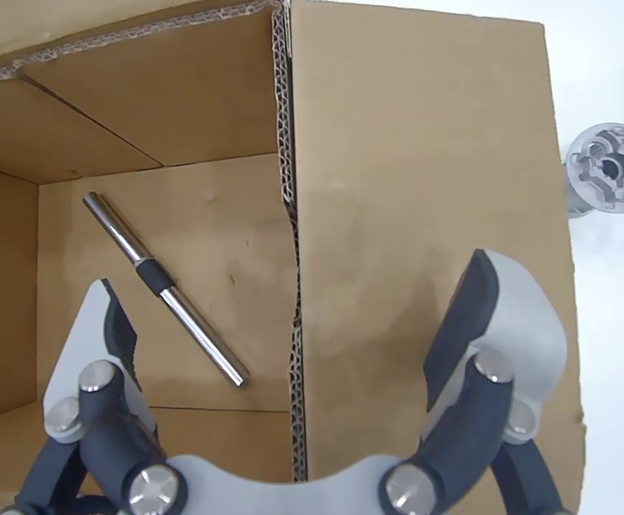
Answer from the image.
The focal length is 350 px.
Input: In terms of distance to the camera, which is greater: pixel (227, 359) or the grey metal fitting located at (613, 177)?
A) the grey metal fitting located at (613, 177) B) pixel (227, 359)
Output: B) pixel (227, 359)
Input: quick q: pixel (587, 339) farther from cam than pixel (73, 262)?
A) Yes B) No
Output: B) No
Input: Estimate, in the real 3D scene, the distance from pixel (602, 342) to the grey metal fitting located at (613, 177).
A) 23.9 centimetres B) 12.5 centimetres
Output: B) 12.5 centimetres
Input: Measured from the camera, is pixel (113, 351) farther than pixel (439, 275)?
A) No B) Yes
Output: A) No
Input: Let me check the distance from pixel (113, 351) to pixel (587, 339).
A) 31.4 centimetres B) 46.0 centimetres C) 67.3 centimetres
Output: A) 31.4 centimetres
